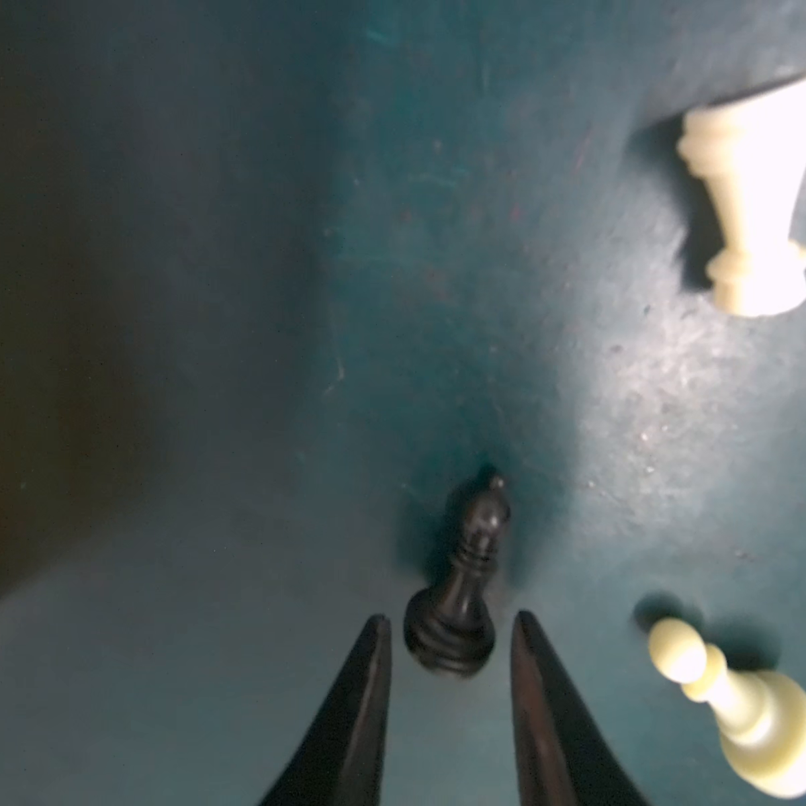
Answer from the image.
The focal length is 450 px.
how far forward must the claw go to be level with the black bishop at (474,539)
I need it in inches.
0.2 inches

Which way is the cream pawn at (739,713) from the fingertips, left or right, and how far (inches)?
Right by 2.3 inches

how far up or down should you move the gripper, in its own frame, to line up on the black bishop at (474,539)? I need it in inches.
Up by 0.9 inches

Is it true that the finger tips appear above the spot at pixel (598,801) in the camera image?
Yes

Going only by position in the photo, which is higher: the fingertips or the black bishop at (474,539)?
The black bishop at (474,539)

